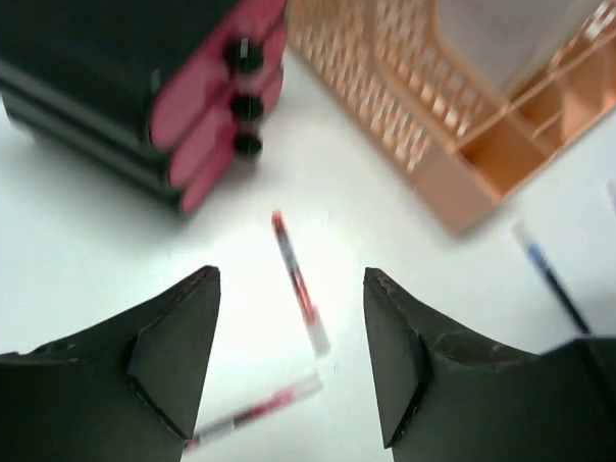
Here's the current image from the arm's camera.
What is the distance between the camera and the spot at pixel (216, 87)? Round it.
30 cm
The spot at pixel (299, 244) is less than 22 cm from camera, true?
no
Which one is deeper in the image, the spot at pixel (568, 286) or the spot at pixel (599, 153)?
the spot at pixel (599, 153)
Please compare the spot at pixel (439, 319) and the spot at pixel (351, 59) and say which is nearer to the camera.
the spot at pixel (439, 319)
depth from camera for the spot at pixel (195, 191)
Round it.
37 cm
